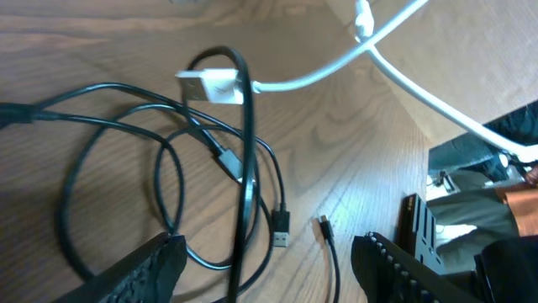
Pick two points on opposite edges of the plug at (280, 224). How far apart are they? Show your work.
Real size ~ 3.6 cm
Edges: (280, 208), (280, 247)
Size in pixels = 247 - 208 = 39 px
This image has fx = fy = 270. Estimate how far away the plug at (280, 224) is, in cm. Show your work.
Distance from the camera = focal length * real size / size in pixels = 270 * 3.6 / 39 = 24.9 cm
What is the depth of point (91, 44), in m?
0.22
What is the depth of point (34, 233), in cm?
14.5
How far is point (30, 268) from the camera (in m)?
0.14
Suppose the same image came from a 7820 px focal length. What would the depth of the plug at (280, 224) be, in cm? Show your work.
Distance from the camera = focal length * real size / size in pixels = 7820 * 3.6 / 39 = 721.8 cm
